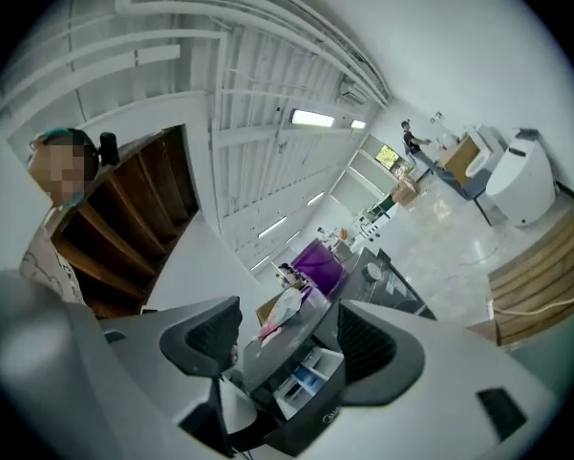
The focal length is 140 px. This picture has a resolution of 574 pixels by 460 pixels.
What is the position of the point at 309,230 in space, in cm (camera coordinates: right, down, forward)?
(78.8, 3.3, 492.6)

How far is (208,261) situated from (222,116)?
171.0 centimetres

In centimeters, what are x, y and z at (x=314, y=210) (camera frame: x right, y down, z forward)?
(97.2, -67.2, 499.5)

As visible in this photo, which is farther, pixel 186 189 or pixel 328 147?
pixel 328 147

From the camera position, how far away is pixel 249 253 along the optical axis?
431.9 centimetres

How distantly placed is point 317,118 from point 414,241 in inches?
102.64

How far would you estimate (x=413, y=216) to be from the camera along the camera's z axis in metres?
2.596

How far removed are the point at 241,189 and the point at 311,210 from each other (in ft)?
10.045

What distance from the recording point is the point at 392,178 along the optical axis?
152.48 inches

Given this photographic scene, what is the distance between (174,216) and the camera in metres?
1.499

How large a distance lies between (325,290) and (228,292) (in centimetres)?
145.5

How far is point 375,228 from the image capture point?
2646mm

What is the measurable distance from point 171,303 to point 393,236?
11.754 ft

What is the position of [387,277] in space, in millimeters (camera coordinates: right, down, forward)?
(364, 174, 450)

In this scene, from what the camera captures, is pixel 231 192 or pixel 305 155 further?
pixel 305 155

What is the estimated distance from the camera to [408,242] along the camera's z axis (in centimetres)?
221.6

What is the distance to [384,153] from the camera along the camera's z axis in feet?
12.449

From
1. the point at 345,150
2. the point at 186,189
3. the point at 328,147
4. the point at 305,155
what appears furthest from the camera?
the point at 345,150

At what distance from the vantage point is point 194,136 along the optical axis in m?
1.024

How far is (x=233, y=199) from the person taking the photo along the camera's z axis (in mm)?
2495

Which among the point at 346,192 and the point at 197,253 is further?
the point at 346,192

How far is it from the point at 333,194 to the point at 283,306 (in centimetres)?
493.0

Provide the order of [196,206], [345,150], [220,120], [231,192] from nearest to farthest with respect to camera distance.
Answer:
1. [220,120]
2. [196,206]
3. [231,192]
4. [345,150]
